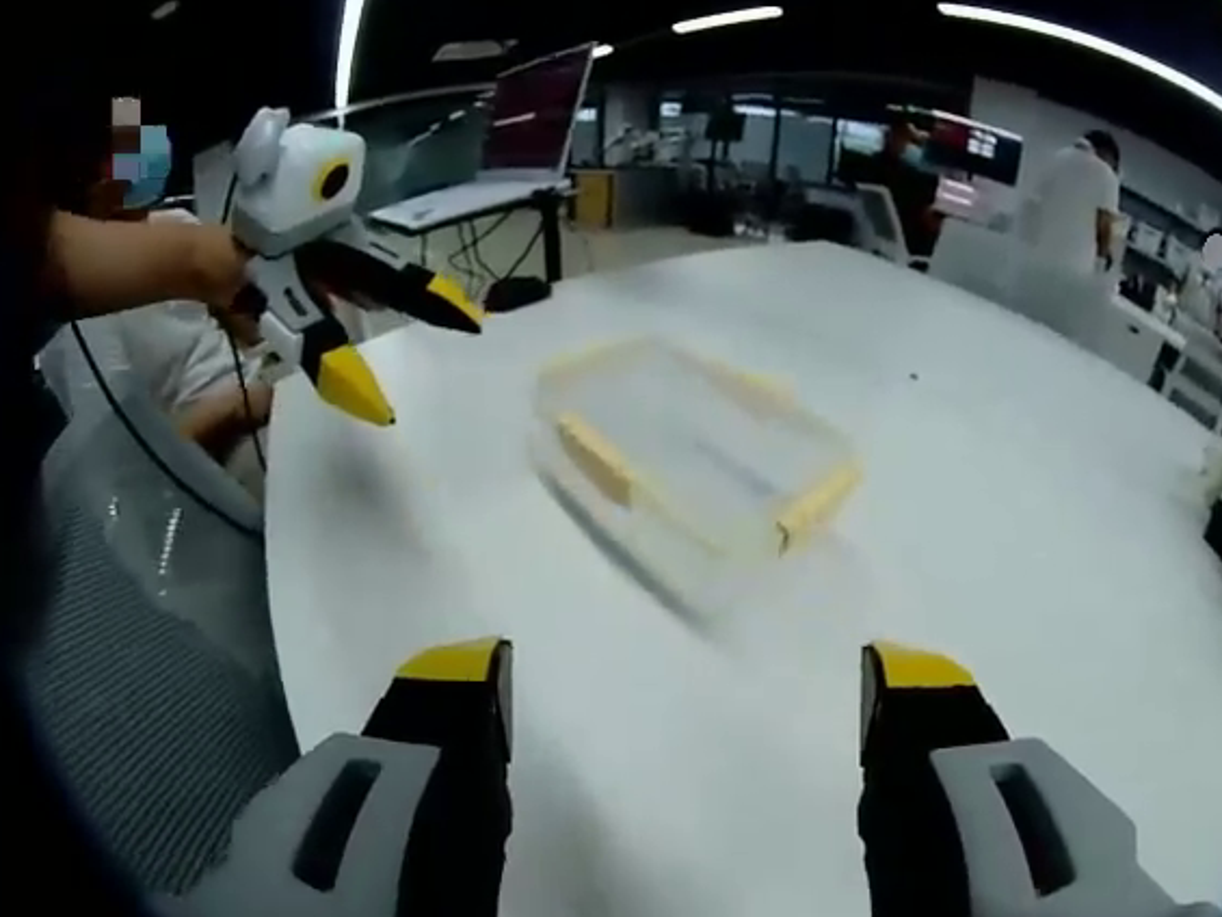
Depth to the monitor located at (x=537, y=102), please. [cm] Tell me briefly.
The range from the camera to the monitor located at (x=537, y=102) is 58.7 centimetres.

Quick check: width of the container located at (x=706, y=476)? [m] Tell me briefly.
In reality, the container located at (x=706, y=476) is 0.129 metres wide.

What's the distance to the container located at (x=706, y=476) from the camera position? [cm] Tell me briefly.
The z-distance from the camera to the container located at (x=706, y=476) is 30.4 centimetres.

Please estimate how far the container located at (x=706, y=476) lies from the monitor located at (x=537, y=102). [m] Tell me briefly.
Between the container located at (x=706, y=476) and the monitor located at (x=537, y=102), the distance is 0.713 metres.

